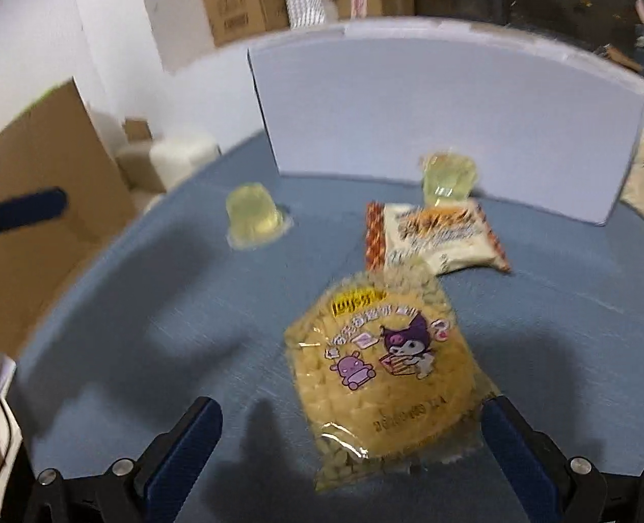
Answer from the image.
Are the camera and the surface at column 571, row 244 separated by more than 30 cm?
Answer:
no
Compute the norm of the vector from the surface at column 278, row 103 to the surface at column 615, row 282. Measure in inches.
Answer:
The distance is about 10.8 in.
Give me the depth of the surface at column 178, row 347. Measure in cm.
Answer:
Depth: 16.5 cm.
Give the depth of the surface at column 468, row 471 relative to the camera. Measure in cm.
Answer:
9.3 cm from the camera.
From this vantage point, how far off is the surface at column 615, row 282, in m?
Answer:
Depth: 0.137 m.
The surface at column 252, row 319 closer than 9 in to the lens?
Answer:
yes
